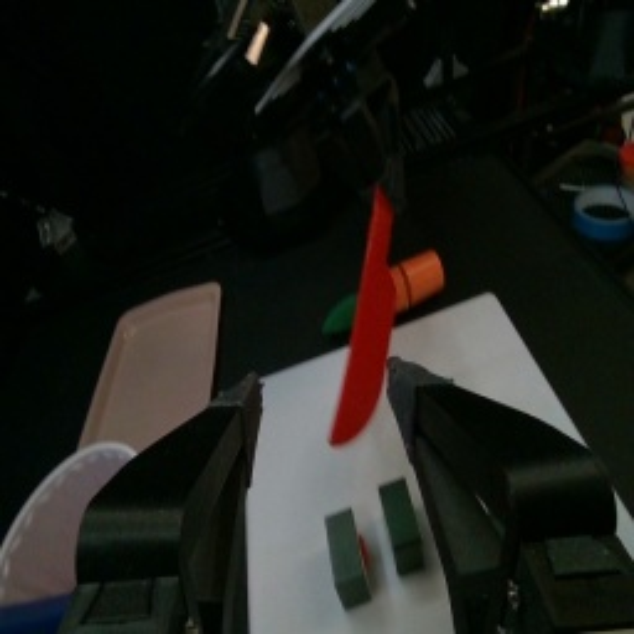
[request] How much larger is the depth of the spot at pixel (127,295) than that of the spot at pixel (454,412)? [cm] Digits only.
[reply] 37.3
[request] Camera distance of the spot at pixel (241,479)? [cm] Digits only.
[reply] 11.8
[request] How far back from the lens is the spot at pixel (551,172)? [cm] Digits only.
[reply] 41.1
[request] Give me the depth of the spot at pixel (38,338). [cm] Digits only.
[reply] 46.8
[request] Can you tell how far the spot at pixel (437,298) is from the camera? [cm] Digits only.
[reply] 35.4
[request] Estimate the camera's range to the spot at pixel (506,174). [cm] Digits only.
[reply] 42.4
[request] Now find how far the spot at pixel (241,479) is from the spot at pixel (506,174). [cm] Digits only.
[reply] 41.8
